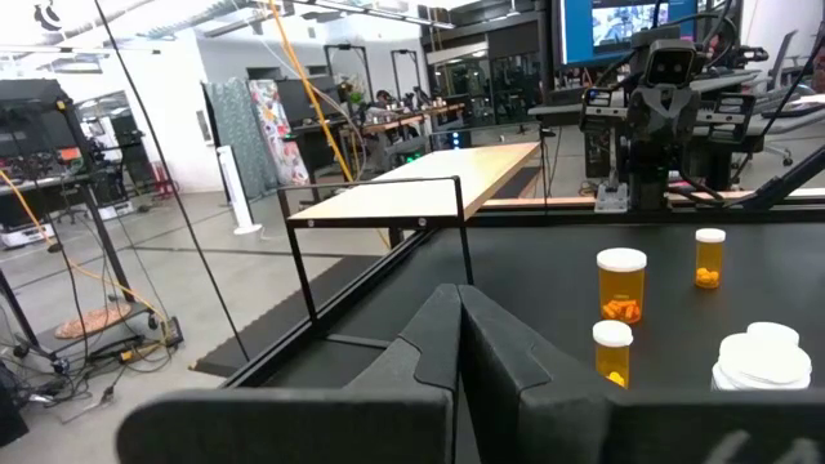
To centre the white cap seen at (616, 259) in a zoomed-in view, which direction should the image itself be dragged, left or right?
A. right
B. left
B
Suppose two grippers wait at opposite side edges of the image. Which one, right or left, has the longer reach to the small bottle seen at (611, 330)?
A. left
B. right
A
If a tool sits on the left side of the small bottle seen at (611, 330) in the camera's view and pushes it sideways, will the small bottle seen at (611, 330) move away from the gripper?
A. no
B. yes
B
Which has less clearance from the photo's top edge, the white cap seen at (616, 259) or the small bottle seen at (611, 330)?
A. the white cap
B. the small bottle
A
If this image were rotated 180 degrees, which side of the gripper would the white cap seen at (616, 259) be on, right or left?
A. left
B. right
A
